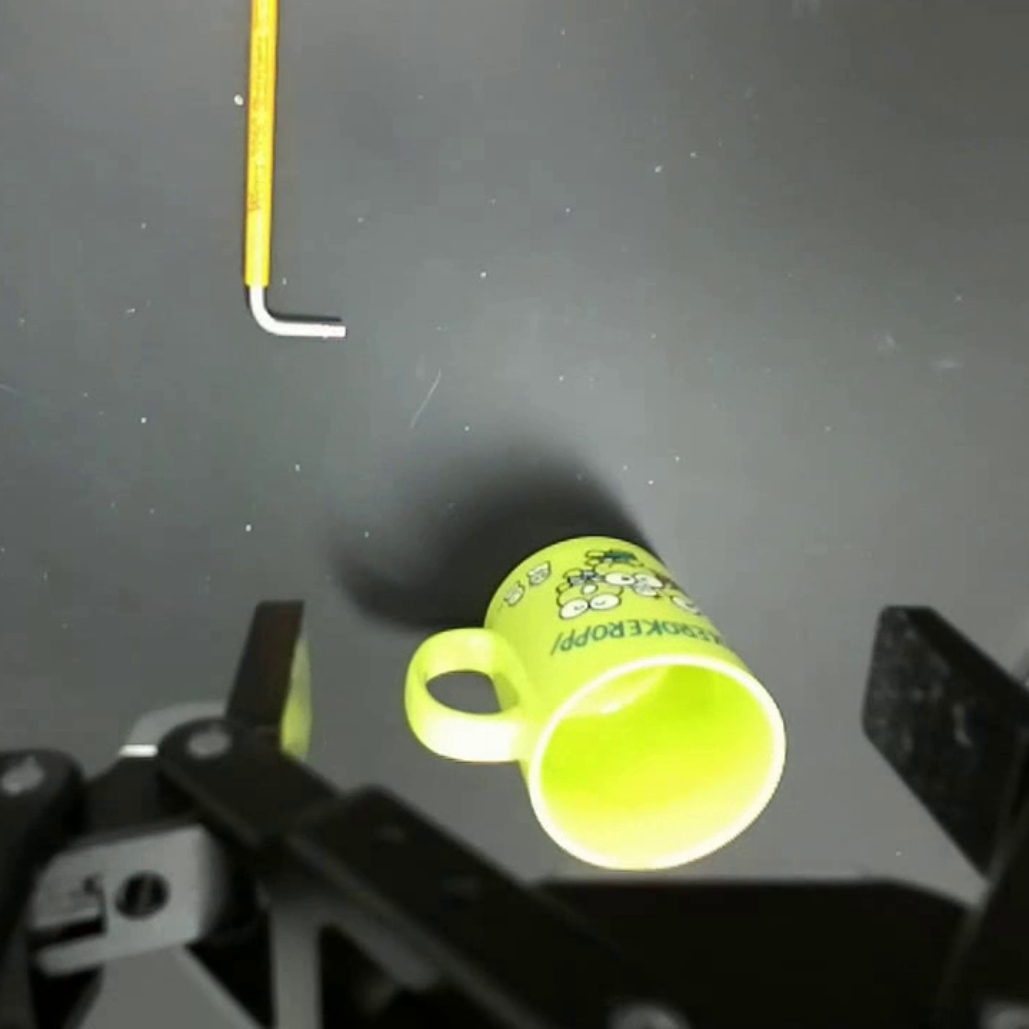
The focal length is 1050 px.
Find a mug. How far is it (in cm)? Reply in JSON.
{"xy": [638, 726], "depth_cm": 40.9}
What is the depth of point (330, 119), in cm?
34.7
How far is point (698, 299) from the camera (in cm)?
38.4
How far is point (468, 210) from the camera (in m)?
0.363
